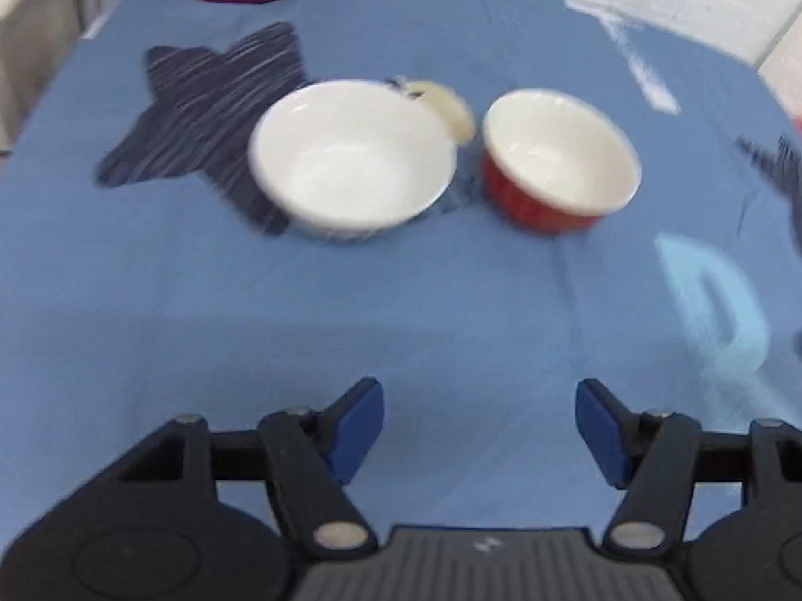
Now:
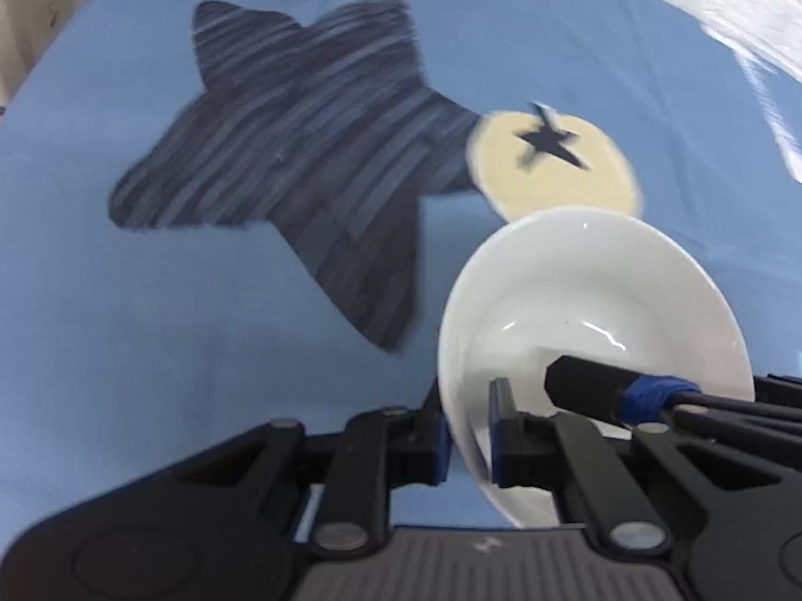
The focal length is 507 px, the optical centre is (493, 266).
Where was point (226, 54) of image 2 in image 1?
[168, 78]
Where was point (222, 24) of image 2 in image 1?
[165, 61]
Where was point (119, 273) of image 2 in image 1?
[103, 212]
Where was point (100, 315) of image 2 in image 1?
[91, 236]
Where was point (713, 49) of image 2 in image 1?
[575, 19]
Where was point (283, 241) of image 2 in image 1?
[208, 180]
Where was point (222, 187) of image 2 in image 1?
[169, 155]
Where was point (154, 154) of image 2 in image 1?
[124, 143]
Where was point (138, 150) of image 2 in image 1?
[114, 142]
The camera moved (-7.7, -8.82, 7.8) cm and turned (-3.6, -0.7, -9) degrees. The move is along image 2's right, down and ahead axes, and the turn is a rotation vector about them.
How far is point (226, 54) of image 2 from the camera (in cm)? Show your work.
Match in image 1: (168, 78)
Lens distortion: too large to triangulate
Depth ≈ 22.5 cm
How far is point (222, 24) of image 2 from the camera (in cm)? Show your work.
Match in image 1: (165, 61)
Lens distortion: too large to triangulate
Depth ≈ 23.3 cm
